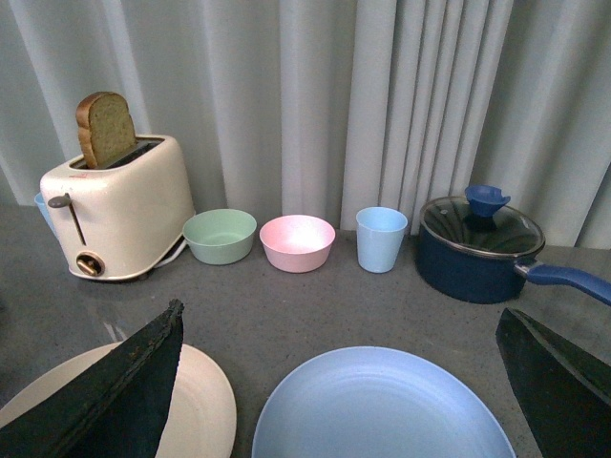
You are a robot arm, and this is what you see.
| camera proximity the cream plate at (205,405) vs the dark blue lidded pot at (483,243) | the cream plate |
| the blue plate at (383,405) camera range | 382 millimetres |
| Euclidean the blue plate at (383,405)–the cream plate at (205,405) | 176 millimetres |
